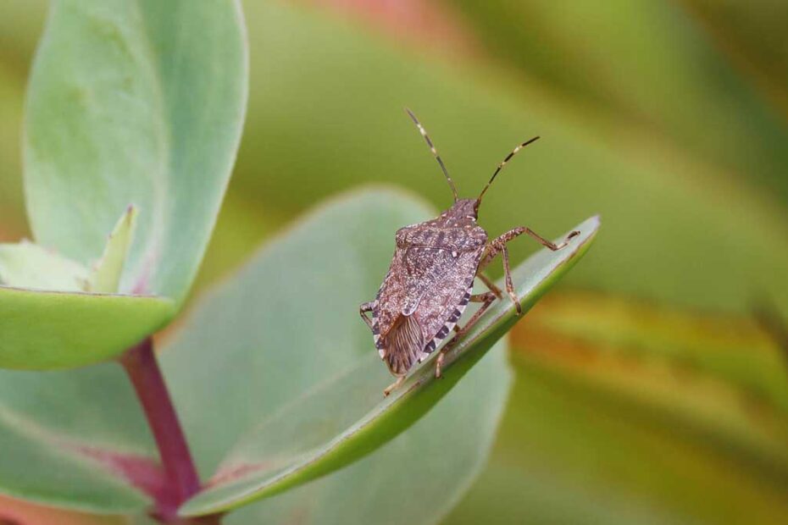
What depth does the camera see the green leaf near x=352, y=386 at?

Estimated at 11.4 cm.

